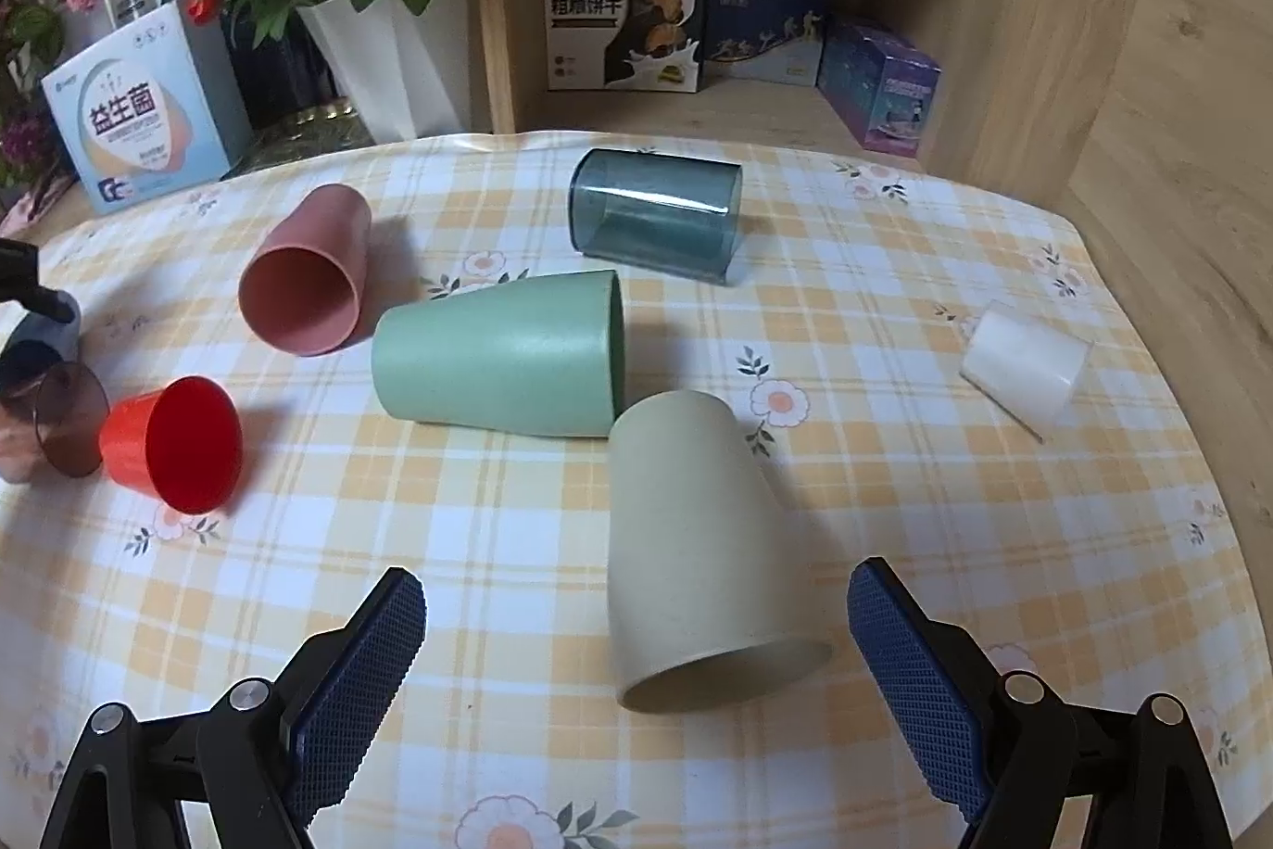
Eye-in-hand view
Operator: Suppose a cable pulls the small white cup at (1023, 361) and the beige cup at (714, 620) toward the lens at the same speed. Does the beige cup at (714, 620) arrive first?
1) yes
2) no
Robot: 1)
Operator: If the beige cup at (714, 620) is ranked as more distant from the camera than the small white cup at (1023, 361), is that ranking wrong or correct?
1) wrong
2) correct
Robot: 1)
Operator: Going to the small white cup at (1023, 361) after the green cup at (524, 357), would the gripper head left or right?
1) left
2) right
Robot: 2)
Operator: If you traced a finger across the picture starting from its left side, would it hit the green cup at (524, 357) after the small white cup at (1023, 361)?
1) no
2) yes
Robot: 1)
